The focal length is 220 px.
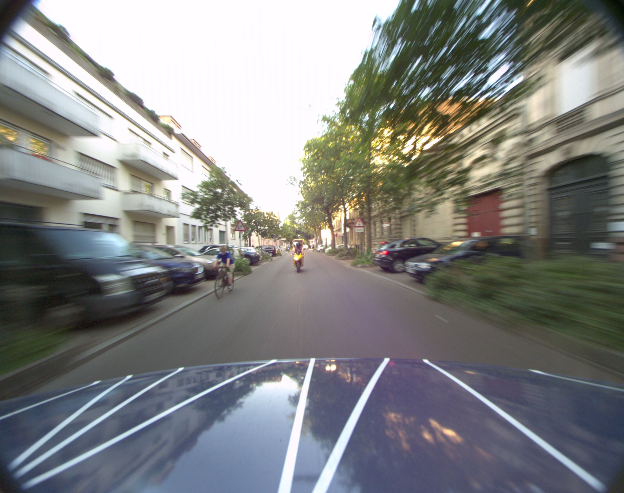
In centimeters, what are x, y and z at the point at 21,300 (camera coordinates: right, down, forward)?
(-487, 86, 366)

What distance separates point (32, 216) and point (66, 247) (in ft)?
20.6

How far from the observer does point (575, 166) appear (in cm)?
931

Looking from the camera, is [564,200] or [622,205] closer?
[622,205]

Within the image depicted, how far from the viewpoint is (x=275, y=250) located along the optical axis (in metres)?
30.4

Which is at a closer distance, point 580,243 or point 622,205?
point 622,205

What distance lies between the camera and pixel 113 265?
4.67 metres

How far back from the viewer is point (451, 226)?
1401 centimetres

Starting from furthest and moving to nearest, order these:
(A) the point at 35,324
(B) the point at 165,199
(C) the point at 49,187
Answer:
(B) the point at 165,199
(C) the point at 49,187
(A) the point at 35,324

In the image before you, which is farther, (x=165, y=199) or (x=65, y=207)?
(x=165, y=199)

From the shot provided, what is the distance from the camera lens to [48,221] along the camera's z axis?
8.63 metres

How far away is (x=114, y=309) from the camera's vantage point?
158 inches

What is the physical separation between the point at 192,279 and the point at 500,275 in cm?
848

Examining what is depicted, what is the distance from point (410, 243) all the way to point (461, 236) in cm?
452

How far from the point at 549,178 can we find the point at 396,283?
7.59 meters

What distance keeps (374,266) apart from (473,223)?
6987mm

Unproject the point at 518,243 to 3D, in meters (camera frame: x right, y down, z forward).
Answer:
(6.47, -0.18, 6.91)

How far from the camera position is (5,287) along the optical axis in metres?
3.71

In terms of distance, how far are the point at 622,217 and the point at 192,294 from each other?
1400 cm

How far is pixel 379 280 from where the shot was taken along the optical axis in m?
9.68

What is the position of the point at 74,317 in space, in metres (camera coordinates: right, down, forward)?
(-4.16, 1.19, 3.82)

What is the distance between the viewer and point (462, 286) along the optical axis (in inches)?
199

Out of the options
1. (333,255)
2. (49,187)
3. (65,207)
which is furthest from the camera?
(333,255)
